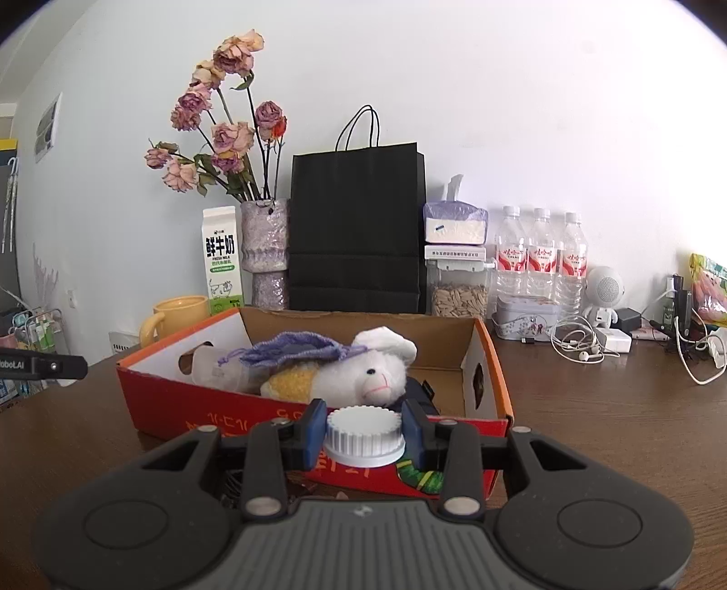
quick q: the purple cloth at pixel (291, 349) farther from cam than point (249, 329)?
No.
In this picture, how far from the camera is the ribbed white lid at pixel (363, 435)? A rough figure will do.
11 centimeters.
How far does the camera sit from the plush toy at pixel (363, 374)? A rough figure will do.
25 centimeters.
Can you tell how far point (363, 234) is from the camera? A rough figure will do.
58 centimeters.
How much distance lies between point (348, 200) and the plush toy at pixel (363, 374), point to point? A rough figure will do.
42 centimeters.
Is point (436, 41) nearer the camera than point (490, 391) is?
No.
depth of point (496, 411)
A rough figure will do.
21 centimeters.
